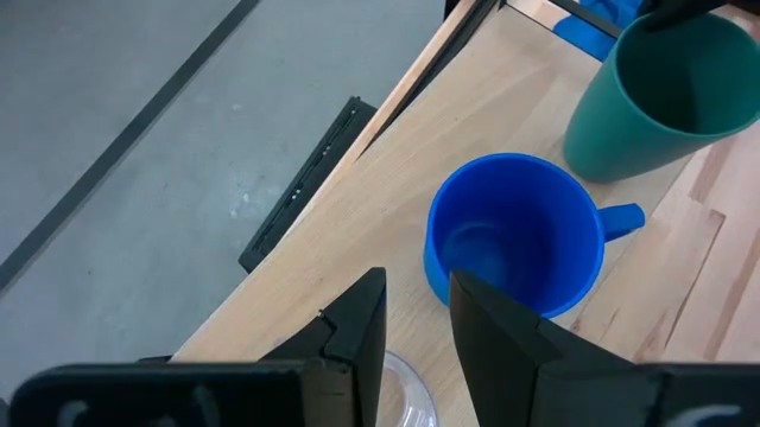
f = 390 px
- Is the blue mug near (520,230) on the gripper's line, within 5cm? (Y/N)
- N
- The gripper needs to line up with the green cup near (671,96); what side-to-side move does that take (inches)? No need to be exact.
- right 7in
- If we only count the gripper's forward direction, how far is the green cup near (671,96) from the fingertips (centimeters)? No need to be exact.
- 16cm
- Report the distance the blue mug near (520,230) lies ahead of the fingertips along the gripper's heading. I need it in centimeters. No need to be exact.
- 14cm
